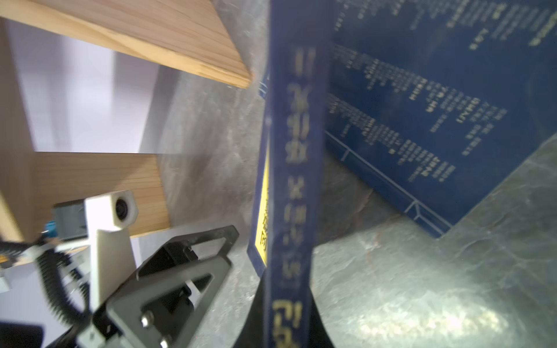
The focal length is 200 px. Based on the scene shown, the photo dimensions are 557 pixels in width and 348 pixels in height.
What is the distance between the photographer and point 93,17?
5.28 inches

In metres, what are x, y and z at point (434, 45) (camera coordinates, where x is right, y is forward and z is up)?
(0.079, 0.101, 0.059)

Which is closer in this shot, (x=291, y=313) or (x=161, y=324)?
(x=291, y=313)

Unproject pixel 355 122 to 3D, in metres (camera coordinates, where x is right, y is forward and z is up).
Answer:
(0.050, 0.133, 0.029)

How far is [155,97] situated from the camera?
1.666 ft

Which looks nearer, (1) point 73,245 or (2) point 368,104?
(2) point 368,104

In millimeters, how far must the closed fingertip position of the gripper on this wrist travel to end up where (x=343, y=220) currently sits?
76

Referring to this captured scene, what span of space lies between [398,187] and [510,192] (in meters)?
0.046

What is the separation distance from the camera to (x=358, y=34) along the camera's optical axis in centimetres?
12.8

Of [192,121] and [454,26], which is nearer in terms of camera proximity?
[454,26]

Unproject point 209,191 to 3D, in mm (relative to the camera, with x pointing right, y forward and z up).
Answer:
(-114, 307, -35)

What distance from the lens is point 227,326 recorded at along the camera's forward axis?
0.280m

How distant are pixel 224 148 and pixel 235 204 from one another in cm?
7.4

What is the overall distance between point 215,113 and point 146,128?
431 mm

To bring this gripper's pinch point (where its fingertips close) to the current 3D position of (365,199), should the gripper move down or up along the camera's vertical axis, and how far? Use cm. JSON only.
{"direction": "up", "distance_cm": 2.9}

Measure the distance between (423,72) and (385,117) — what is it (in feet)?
0.090

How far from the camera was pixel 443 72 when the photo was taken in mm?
99

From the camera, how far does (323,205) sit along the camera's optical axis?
0.163m

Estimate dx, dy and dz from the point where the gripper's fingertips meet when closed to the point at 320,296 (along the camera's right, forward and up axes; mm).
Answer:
(34, 74, -54)

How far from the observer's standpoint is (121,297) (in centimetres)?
13.4

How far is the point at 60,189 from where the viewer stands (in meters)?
0.375

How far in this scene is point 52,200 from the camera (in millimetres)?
359

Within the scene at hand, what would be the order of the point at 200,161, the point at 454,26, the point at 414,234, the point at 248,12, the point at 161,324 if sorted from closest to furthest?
the point at 454,26
the point at 414,234
the point at 161,324
the point at 248,12
the point at 200,161

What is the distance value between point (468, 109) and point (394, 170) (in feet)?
0.139

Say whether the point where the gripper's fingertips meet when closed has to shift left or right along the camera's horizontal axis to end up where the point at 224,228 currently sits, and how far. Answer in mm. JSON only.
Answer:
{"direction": "left", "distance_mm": 64}

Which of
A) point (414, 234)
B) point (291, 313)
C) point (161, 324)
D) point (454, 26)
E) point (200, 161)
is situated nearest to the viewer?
point (291, 313)
